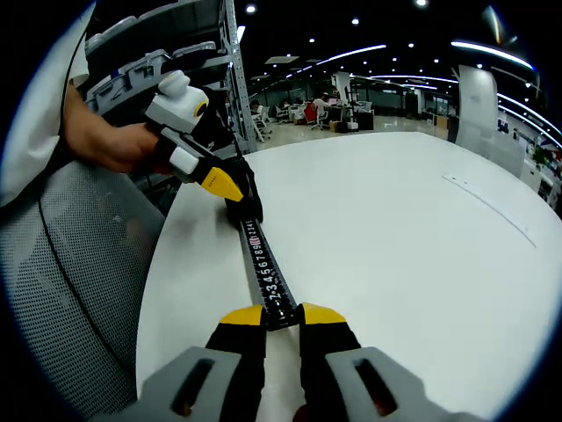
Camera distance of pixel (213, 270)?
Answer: It's 190 millimeters away.
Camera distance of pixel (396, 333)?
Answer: It's 103 millimeters away.
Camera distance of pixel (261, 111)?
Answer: It's 3963 millimeters away.
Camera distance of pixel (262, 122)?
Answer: It's 4118 millimeters away.
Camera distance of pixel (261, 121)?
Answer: It's 4062 millimeters away.
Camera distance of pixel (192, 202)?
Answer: It's 344 millimeters away.
